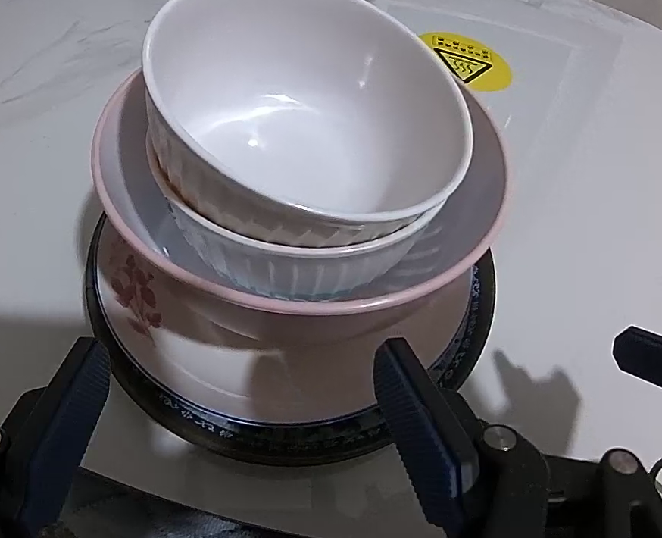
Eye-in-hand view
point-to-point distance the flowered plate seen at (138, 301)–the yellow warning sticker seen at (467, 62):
35.0 centimeters
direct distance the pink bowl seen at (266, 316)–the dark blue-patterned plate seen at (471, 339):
11.7 centimeters
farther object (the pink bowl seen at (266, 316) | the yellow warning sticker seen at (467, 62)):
The yellow warning sticker
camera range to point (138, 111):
16.2 centimeters
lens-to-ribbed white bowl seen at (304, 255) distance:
13.0 centimeters
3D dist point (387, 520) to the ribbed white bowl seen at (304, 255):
12.9 centimeters
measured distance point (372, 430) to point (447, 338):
4.7 centimeters
